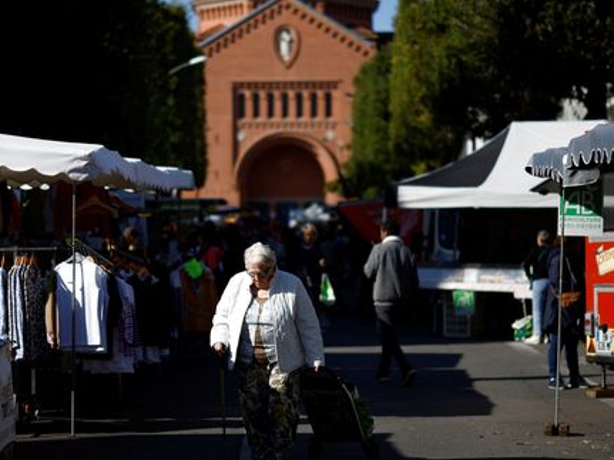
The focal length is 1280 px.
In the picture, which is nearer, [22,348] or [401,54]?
[22,348]

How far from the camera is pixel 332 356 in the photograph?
18.6m

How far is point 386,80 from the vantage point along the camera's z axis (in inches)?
2702

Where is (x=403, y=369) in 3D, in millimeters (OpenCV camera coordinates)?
(1110, 1600, 14634)

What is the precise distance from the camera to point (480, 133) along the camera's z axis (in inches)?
1334

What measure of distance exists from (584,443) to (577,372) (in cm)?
385

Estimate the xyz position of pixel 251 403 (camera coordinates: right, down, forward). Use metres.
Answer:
(-0.40, 1.25, 9.17)

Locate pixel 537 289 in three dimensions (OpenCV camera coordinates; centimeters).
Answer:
(301, 78, 1670)

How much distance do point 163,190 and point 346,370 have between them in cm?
410

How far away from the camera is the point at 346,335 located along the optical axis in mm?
22573

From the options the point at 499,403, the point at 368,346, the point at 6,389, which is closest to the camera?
the point at 6,389

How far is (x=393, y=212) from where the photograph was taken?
30750 mm

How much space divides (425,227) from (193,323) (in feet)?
33.4

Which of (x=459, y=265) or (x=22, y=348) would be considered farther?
(x=459, y=265)

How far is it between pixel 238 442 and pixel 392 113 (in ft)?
166

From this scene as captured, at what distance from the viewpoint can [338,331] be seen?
2359 centimetres

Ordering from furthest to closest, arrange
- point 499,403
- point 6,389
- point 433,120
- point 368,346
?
point 433,120
point 368,346
point 499,403
point 6,389

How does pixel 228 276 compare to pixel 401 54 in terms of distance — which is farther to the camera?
pixel 401 54

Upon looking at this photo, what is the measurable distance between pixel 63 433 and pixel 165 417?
1297mm

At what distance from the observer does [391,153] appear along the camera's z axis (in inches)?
2470

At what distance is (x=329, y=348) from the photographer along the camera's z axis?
20.1 meters

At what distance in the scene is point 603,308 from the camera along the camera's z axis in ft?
48.1

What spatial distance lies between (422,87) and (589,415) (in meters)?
29.4
